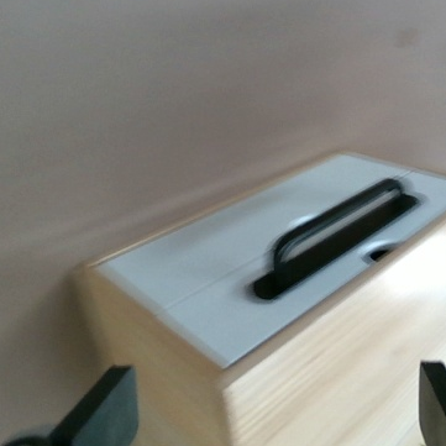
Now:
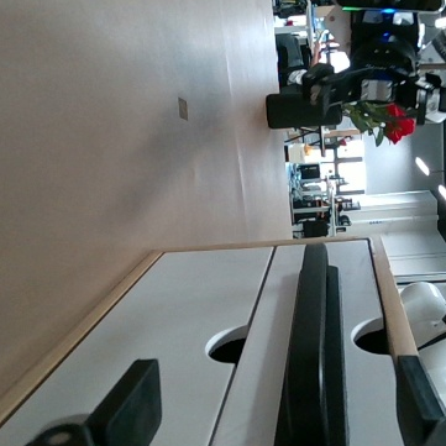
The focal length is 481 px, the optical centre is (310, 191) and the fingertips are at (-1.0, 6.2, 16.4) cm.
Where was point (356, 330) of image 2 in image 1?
[377, 244]
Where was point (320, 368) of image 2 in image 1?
[301, 246]
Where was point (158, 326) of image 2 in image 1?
[286, 201]
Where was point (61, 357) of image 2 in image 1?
[233, 201]
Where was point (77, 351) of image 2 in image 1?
[243, 201]
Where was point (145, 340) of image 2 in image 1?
[274, 206]
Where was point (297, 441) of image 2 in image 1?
[267, 274]
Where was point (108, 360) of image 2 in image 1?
[250, 209]
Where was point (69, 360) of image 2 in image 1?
[236, 204]
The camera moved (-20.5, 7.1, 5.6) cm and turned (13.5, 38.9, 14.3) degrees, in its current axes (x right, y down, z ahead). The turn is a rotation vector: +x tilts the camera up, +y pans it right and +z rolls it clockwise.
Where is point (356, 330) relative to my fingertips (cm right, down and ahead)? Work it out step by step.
In image 1: (377, 244)
Lens distortion: small
Without the rotation = (377, 244) rotated by (-13.5, -38.9, -14.3) degrees = (49, 410)
Disparity in x = 49 - 356 = -307 px
Pixels from centre = 49 - 310 = -261 px
Depth = (focal length * move right - pixels from centre * move ahead) / disparity = (481 * (-20.5) - (-261) * 5.6) / (-307) = (-9860.5 - (-1461.6)) / (-307) = -8398.9 / (-307) = 27.4 cm
Right of the camera = (x - centre x) * depth / focal length = (356 - 310) * 27.4 / 481 = 2.6 cm
Down from the camera = (y - centre y) * depth / focal length = (330 - 191) * 27.4 / 481 = 7.9 cm
From the fingertips = (right, down, depth) - fingertips = (2.6, 7.9, 27.4) - (-1.0, 6.2, 16.4) = (3.6, 1.7, 11.0) cm
Between the fingers? no
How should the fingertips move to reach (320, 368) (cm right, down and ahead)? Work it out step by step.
In image 1: (301, 246)
Lens distortion: small
Without the rotation = (301, 246) rotated by (-13.5, -38.9, -14.3) degrees = (-65, 459)
Disparity in x = -65 - 320 = -385 px
Pixels from centre = -65 - 310 = -375 px
Depth = (focal length * move right - pixels from centre * move ahead) / disparity = (481 * (-20.5) - (-375) * 5.6) / (-385) = (-9860.5 - (-2100)) / (-385) = -7760.5 / (-385) = 20.2 cm
Right of the camera = (x - centre x) * depth / focal length = (320 - 310) * 20.2 / 481 = 0.4 cm
Down from the camera = (y - centre y) * depth / focal length = (368 - 191) * 20.2 / 481 = 7.4 cm
From the fingertips = (right, down, depth) - fingertips = (0.4, 7.4, 20.2) - (-1.0, 6.2, 16.4) = (1.4, 1.2, 3.8) cm
Between the fingers? no
